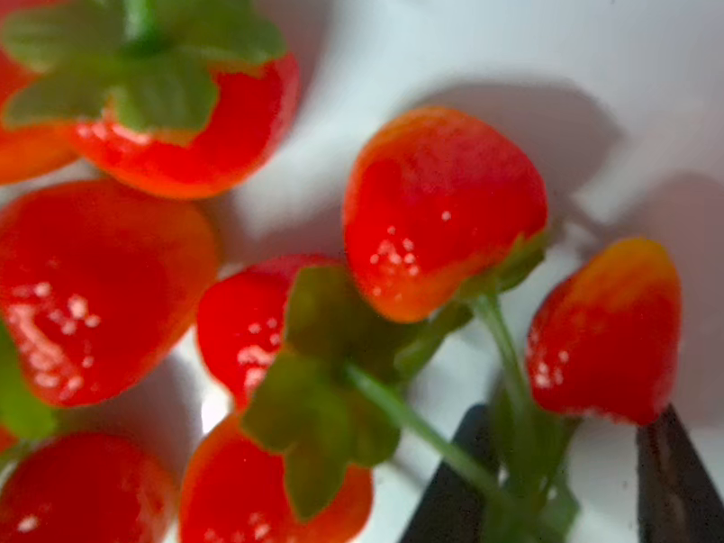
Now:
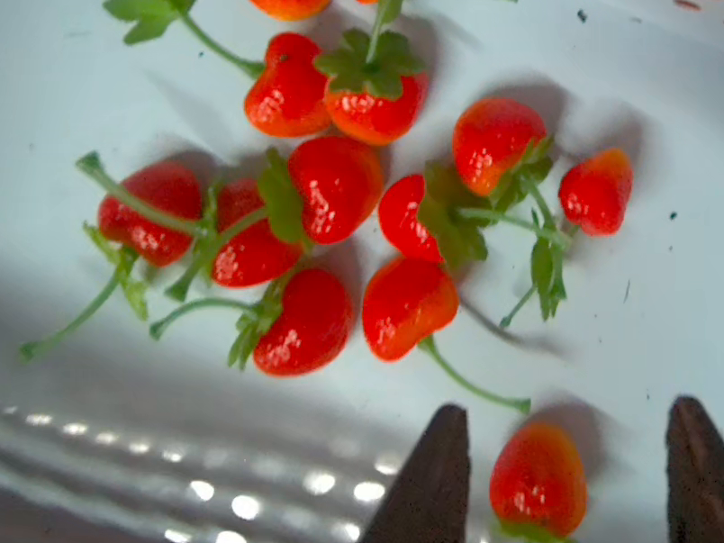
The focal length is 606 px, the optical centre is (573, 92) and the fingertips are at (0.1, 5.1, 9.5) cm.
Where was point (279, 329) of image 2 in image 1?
out of view
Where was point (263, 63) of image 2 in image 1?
out of view
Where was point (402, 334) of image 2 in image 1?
out of view
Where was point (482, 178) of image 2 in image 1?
[396, 295]
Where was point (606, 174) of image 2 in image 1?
[634, 303]
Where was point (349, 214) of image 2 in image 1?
[129, 347]
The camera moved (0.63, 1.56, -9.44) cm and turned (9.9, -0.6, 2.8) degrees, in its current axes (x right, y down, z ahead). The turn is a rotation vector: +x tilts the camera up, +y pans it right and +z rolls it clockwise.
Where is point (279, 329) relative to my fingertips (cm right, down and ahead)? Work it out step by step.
Same point in image 1: out of view, so can't triangulate
Depth ≈ 16.1 cm
Right of the camera ≈ -7.8 cm
Down from the camera ≈ 5.9 cm
Offset = (right, down, depth) - fingertips = (-7.8, 5.9, 16.1) - (0.1, 5.1, 9.5) = (-7.9, 0.8, 6.6) cm
Between the fingers? no
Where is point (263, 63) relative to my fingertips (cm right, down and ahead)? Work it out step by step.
Same point in image 1: out of view, so can't triangulate
Depth ≈ 16.7 cm
Right of the camera = (x - centre x) × depth / focal length = (263 - 573) × 16.7 / 606 = -8.5 cm
Down from the camera = (y - centre y) × depth / focal length = (63 - 92) × 16.7 / 606 = -0.8 cm
Offset = (right, down, depth) - fingertips = (-8.5, -0.8, 16.7) - (0.1, 5.1, 9.5) = (-8.6, -5.9, 7.2) cm
Between the fingers? no
